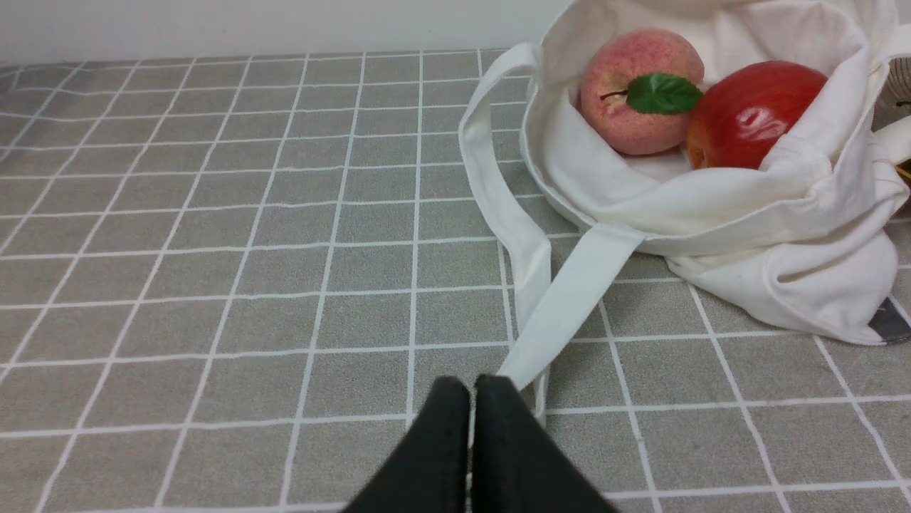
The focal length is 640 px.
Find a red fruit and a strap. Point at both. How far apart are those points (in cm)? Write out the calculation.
Red fruit: at (751, 107), depth ≈ 32.6 cm
Strap: at (608, 243), depth ≈ 30.4 cm
Gap in the image plane ≈ 10.3 cm
Depth gap = 32.6 - 30.4 = 2.2 cm
Distance = √(gap in the image plane² + depth gap²) = √(10.3² + 2.2²) = 10.5 cm
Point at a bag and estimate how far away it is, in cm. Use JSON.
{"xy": [770, 236], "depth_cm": 29.7}
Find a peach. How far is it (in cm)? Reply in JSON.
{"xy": [650, 50], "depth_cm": 37.9}
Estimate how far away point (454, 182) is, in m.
0.40
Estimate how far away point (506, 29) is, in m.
0.53
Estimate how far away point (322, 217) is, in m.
0.38
